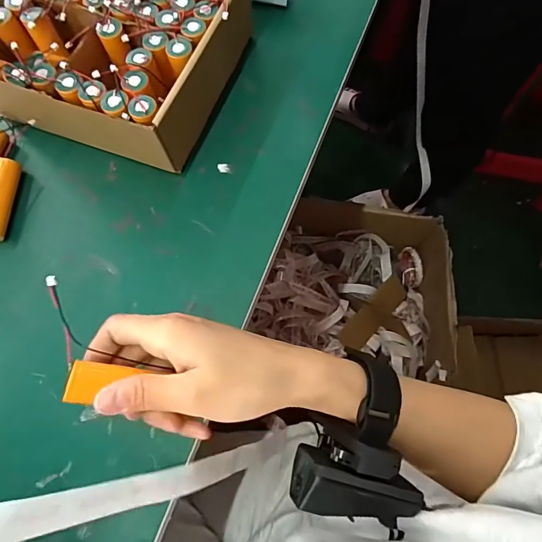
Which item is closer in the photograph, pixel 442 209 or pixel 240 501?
pixel 240 501

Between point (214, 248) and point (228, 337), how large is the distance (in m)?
0.139

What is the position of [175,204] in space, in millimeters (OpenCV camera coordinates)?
(-85, -60, 363)

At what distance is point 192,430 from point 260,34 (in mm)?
387

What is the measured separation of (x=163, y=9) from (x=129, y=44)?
4.5 centimetres

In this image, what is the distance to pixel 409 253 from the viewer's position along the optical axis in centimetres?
89.7

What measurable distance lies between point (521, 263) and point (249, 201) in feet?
3.396

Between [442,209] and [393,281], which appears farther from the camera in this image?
[442,209]

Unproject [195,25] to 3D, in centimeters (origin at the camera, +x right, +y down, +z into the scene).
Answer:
(-6.4, -20.9, 33.2)

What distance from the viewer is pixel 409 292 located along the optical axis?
34.28 inches

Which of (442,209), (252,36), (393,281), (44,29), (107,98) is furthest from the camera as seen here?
(442,209)

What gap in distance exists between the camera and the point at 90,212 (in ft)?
1.185

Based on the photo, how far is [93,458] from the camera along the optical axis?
12.25 inches

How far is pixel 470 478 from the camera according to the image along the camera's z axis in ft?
0.852

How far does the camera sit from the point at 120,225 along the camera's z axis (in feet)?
1.173

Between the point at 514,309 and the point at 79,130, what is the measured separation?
3.838ft

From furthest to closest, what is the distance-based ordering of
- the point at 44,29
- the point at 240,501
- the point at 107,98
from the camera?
the point at 240,501 > the point at 44,29 > the point at 107,98

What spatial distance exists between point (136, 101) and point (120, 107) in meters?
0.014

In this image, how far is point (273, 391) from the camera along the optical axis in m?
0.225

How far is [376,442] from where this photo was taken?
0.244 metres

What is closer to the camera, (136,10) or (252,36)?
(136,10)

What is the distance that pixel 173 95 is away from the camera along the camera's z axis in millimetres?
311

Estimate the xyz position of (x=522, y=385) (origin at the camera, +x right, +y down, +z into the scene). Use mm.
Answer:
(536, 241, 886)
